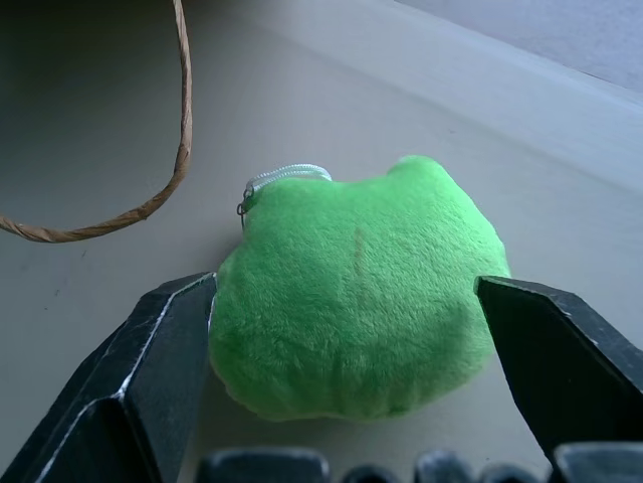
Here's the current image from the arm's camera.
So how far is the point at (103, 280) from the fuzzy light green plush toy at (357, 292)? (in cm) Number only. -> 9.8
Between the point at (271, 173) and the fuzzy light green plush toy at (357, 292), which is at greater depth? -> point at (271, 173)
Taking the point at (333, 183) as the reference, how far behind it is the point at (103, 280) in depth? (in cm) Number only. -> 2.4
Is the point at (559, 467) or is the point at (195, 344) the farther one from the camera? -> point at (195, 344)
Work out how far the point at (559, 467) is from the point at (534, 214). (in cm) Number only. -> 11.5
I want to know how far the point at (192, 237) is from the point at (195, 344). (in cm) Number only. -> 6.5
